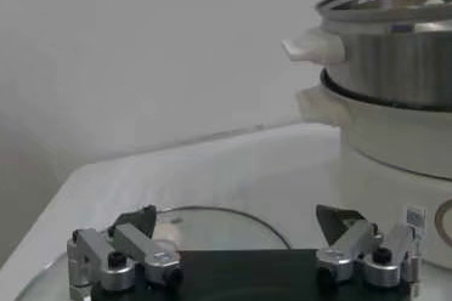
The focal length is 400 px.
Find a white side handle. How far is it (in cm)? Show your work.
Pixel: (316, 47)
Opposite edges: (283, 46), (344, 46)
Size in the image = 344 - 283 = 61 px
Physical size ~ 5.4 cm
Depth = focal length * physical size / size in the image = 400 * 5.4 / 61 = 35.4 cm
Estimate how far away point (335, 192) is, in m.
0.479
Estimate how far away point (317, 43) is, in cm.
33.9
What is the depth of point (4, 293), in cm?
42.7
